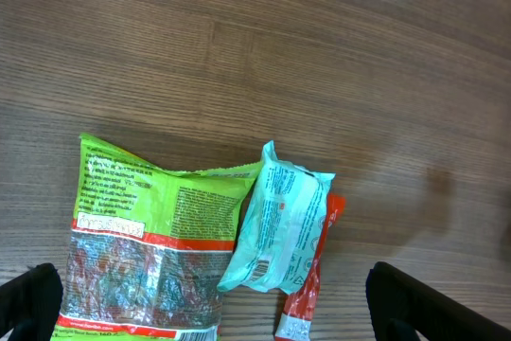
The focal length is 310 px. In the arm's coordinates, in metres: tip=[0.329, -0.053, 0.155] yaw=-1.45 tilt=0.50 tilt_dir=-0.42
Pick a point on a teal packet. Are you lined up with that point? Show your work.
Teal packet: pixel (270, 264)
Spot straight below the gripper: (165, 209)
Error right in the picture ≈ 0.084 m
Error up in the picture ≈ -0.046 m
Picture right, in the arm's axes = (cos(yaw), sin(yaw)) = (cos(-1.45), sin(-1.45)) = (0.121, -0.993)
Picture up, in the arm's axes = (-sin(yaw), cos(yaw)) = (0.993, 0.121)
Move = error right * picture right + error up * picture up = 0.084 * (0.121, -0.993) + (-0.046) * (0.993, 0.121) = (-0.036, -0.089) m
Target = tip + move = (0.329, -0.053) + (-0.036, -0.089) = (0.293, -0.142) m
Distance to move = sqrt((-0.036)^2 + (-0.089)^2) = 0.096 m
Lined up (within 0.02 m)? 0.096 >= 0.02, so no
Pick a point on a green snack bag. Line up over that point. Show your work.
Green snack bag: pixel (154, 223)
Spot straight below the gripper: (165, 209)
Error right in the picture ≈ -0.007 m
Error up in the picture ≈ -0.010 m
Picture right, in the arm's axes = (cos(yaw), sin(yaw)) = (cos(-1.45), sin(-1.45)) = (0.121, -0.993)
Picture up, in the arm's axes = (-sin(yaw), cos(yaw)) = (0.993, 0.121)
Move = error right * picture right + error up * picture up = -0.007 * (0.121, -0.993) + (-0.010) * (0.993, 0.121) = (-0.011, 0.006) m
Target = tip + move = (0.329, -0.053) + (-0.011, 0.006) = (0.318, -0.047) m
Distance to move = sqrt((-0.011)^2 + 0.006^2) = 0.013 m
Lined up before the move (within 0.02 m)? 0.013 < 0.02, so yes
